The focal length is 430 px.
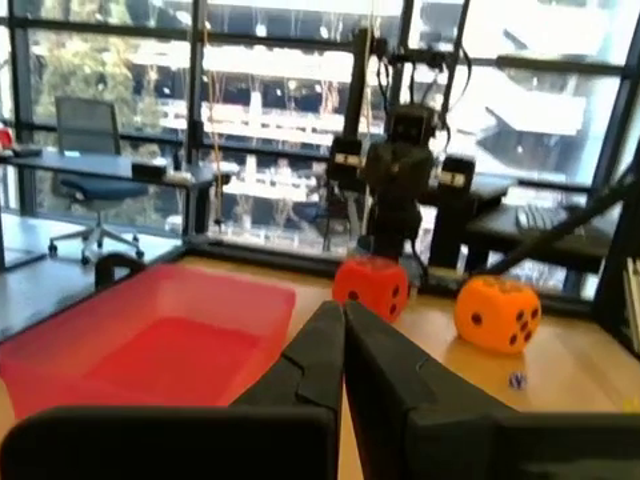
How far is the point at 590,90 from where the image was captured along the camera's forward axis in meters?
2.018

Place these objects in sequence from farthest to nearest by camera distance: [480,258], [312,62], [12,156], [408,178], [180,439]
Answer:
1. [312,62]
2. [12,156]
3. [480,258]
4. [408,178]
5. [180,439]

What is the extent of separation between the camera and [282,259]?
2.271ft

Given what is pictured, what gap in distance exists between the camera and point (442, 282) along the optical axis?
679mm

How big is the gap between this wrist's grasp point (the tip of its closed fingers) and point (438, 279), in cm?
60.2

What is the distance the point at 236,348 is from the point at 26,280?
1.954 metres

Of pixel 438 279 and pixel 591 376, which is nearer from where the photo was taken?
pixel 591 376

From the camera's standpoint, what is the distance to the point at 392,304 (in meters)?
0.539

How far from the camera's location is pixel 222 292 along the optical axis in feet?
1.608

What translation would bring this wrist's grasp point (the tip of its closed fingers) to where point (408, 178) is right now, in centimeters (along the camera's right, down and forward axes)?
(9.3, -8.8, 37.3)

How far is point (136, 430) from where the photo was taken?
0.115 ft

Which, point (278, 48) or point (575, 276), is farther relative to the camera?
point (278, 48)

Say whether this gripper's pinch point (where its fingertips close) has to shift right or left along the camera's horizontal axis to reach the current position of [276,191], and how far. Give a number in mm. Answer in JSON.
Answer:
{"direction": "left", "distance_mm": 241}

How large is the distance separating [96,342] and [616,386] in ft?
1.804

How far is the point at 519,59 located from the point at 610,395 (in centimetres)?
194.0

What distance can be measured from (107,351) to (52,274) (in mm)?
1972

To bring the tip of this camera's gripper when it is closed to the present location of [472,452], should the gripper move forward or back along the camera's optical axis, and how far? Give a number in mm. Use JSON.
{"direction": "back", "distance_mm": 68}

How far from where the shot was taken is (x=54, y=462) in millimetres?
36

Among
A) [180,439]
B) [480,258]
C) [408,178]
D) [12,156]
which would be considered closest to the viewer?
[180,439]

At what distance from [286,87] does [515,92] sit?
109.5cm

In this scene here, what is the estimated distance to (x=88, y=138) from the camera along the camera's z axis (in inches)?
88.40

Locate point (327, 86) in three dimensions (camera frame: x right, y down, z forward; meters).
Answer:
(0.033, -0.769, 2.165)

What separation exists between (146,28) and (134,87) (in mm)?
316

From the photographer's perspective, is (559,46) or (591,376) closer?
(591,376)

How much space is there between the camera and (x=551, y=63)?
2.009 metres

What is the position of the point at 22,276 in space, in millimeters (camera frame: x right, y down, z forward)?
(-1423, 175, 1963)

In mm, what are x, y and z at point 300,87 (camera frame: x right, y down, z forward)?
(-101, -772, 2182)
